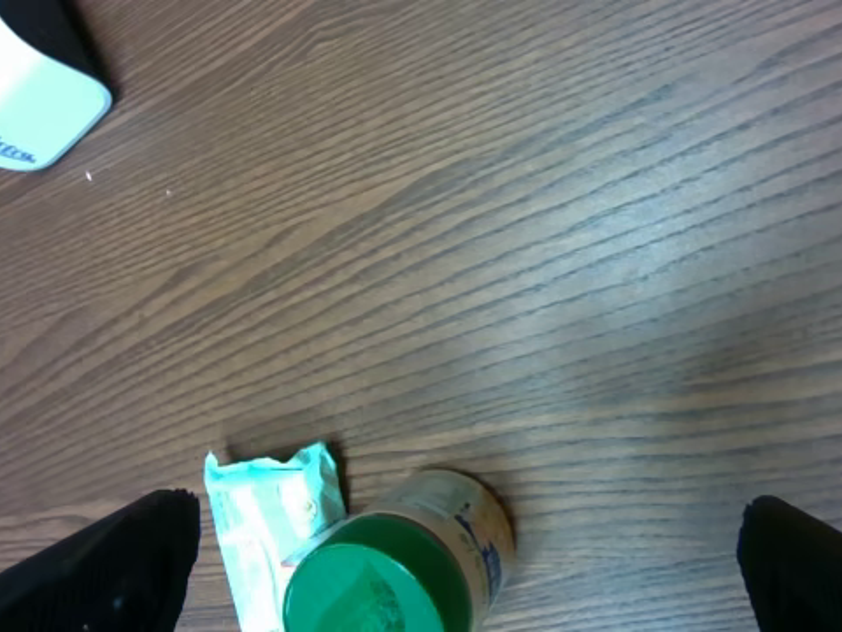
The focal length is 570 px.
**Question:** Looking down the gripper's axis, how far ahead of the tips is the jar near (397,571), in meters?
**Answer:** Approximately 0.064 meters

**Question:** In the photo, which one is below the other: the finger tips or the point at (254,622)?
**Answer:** The point at (254,622)

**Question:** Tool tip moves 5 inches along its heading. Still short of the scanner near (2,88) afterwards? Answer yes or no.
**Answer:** Yes

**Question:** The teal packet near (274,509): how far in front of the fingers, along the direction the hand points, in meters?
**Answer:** Approximately 0.137 meters

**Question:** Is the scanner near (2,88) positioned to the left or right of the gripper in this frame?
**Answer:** Left

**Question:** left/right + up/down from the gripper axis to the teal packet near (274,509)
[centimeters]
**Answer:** 9.5 centimeters left; 12.9 centimeters down

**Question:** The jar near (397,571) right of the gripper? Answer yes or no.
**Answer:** No

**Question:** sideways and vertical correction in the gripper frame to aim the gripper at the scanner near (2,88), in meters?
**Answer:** 0.241 meters left; 0.056 meters up

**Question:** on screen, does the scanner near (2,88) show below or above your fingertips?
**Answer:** Above

